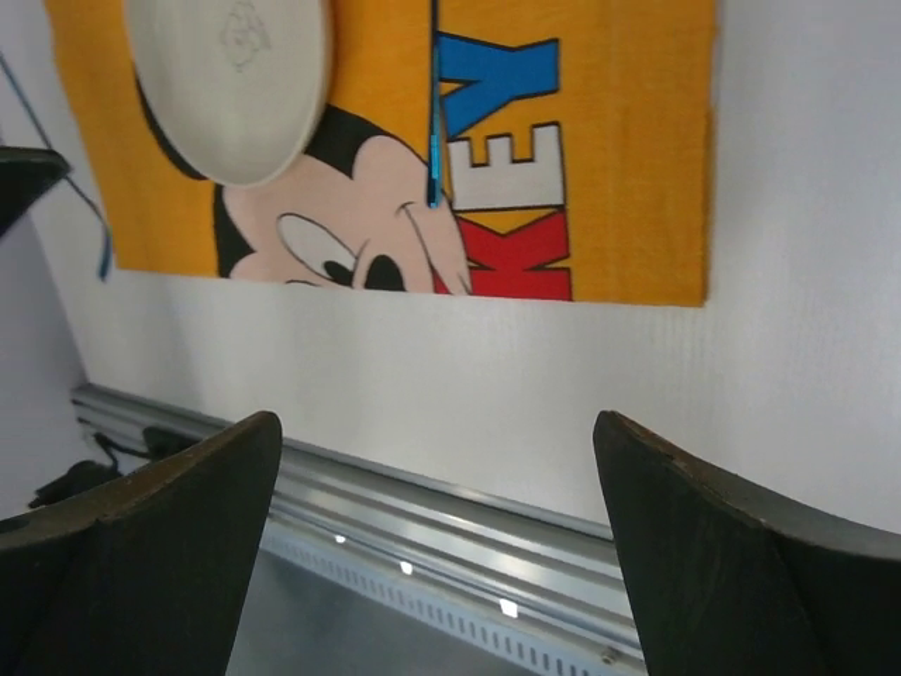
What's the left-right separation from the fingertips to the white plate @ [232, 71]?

150 millimeters to the left.

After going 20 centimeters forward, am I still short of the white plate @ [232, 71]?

Yes.

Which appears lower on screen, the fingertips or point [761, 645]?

Point [761, 645].

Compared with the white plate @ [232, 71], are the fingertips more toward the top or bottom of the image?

Bottom.

